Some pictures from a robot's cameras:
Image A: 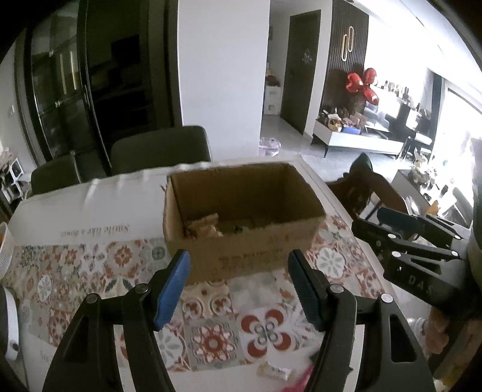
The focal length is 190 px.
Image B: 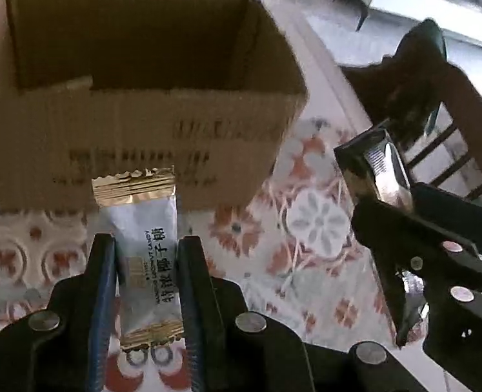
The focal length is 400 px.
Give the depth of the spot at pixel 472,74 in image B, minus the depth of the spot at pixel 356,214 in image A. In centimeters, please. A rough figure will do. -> 180 cm
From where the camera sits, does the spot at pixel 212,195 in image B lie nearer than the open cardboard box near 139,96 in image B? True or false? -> false
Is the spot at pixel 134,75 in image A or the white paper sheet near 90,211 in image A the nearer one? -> the white paper sheet near 90,211 in image A
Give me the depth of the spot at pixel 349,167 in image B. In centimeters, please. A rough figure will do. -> 16 cm
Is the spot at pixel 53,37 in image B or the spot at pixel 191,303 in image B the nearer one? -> the spot at pixel 191,303 in image B
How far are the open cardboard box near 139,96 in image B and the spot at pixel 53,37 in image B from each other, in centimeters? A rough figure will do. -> 17 cm
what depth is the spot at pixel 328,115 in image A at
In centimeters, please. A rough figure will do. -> 191 cm
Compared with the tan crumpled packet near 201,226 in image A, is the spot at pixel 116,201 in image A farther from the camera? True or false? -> true
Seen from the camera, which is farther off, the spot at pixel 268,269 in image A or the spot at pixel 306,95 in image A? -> the spot at pixel 306,95 in image A
